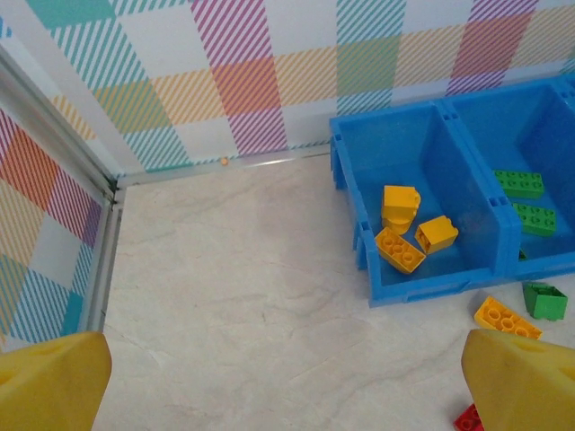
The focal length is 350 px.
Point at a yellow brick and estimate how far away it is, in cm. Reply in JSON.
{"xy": [436, 233], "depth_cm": 45.4}
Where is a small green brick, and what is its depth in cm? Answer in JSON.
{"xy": [540, 220], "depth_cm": 45.6}
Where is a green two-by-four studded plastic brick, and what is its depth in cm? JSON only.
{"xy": [519, 184], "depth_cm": 48.9}
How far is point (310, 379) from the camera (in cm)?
41.6
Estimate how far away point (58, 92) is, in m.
0.487
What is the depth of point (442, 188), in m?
0.488
